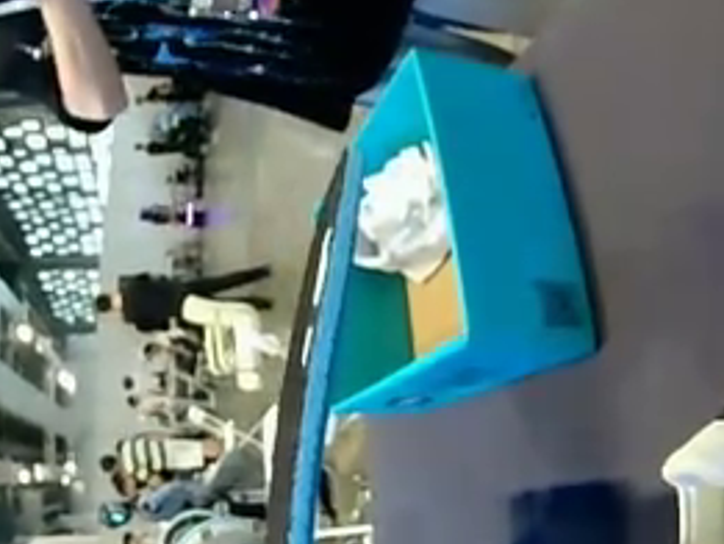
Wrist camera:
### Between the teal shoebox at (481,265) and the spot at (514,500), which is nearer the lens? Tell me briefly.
It looks like the teal shoebox at (481,265) is nearer.

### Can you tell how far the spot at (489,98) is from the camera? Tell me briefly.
Close to 21.8 inches.

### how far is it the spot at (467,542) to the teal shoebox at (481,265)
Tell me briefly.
15.0 inches or so.

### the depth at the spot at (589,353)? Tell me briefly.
Close to 19.6 inches.

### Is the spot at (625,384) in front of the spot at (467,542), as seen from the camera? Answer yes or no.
Yes

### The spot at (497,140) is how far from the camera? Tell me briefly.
Approximately 21.0 inches.

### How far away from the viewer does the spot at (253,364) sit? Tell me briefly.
115.0 inches, roughly.

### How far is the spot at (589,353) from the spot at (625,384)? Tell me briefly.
approx 2.0 inches

